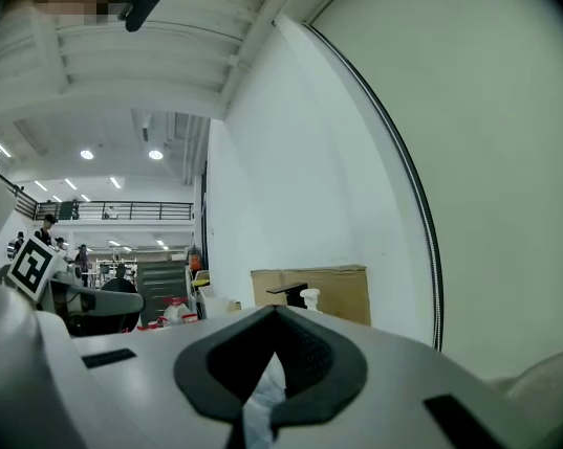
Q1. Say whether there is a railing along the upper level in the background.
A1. Yes, a railing runs along the upper level.

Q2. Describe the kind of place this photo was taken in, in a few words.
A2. A large indoor workspace with high ceilings.

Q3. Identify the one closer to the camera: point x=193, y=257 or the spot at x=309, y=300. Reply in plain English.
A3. Comparing point x=193, y=257 with the spot at x=309, y=300, the nearer to the camera is the spot at x=309, y=300.

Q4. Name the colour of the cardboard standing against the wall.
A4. The cardboard is brown.

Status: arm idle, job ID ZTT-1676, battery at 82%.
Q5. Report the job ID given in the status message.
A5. The job ID is ZTT-1676.

